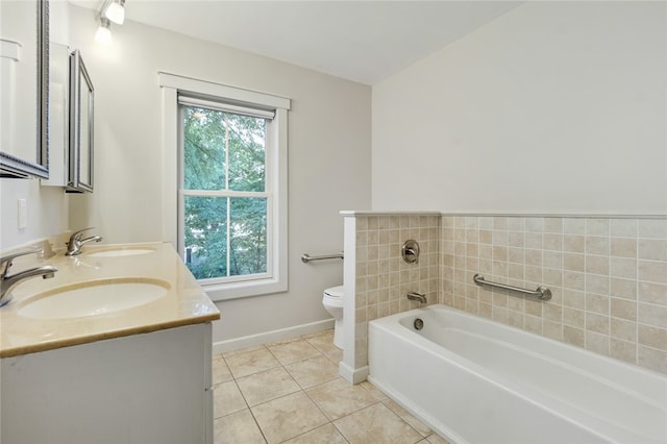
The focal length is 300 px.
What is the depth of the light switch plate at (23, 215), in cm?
115.8
